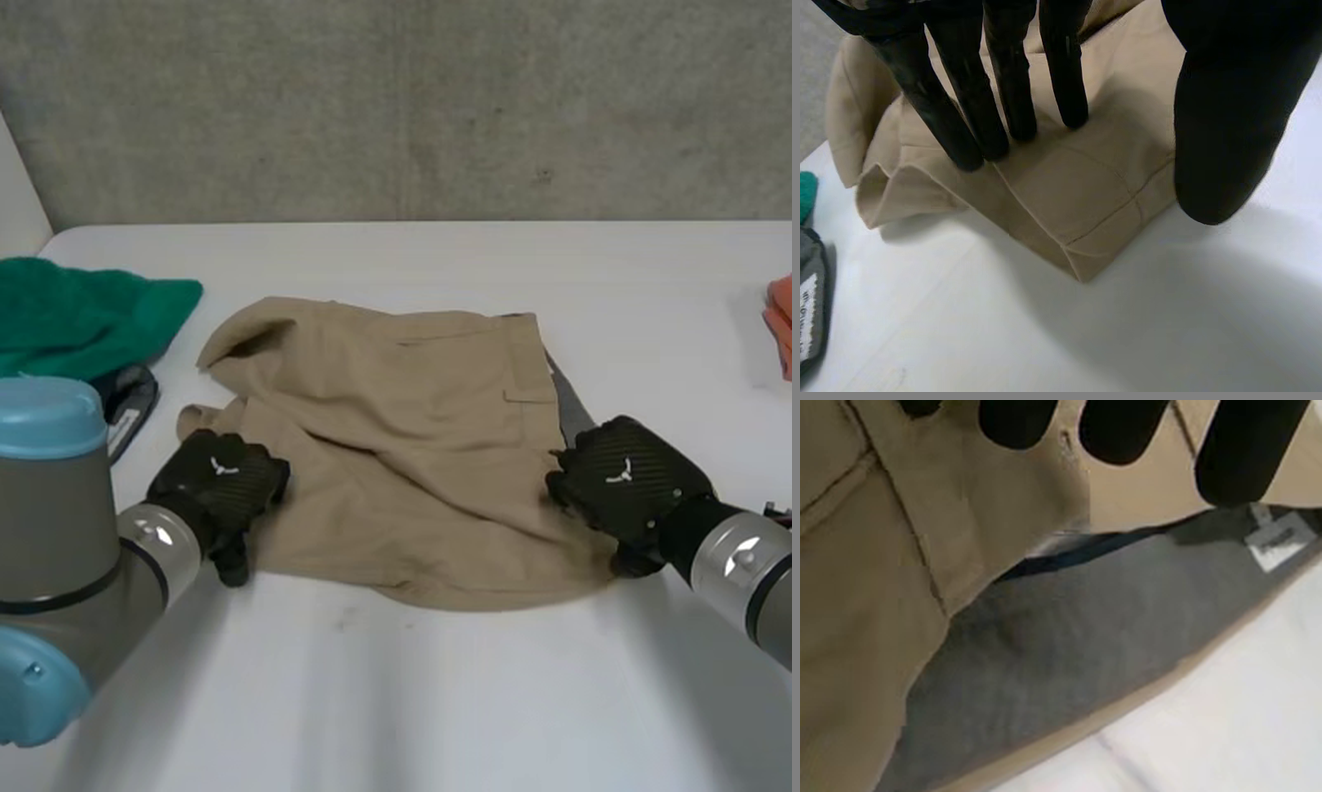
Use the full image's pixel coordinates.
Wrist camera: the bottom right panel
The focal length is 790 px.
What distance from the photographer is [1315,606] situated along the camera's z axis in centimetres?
37.1

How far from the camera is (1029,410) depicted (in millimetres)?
148

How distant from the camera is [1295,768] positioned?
278 millimetres

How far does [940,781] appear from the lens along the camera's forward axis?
6.33 inches

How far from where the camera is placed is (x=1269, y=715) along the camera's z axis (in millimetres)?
285

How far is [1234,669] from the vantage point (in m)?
0.28

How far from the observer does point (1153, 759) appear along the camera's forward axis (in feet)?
0.72

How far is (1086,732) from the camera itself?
20.4 centimetres

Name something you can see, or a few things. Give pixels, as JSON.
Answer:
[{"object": "waistband", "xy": [921, 508]}]
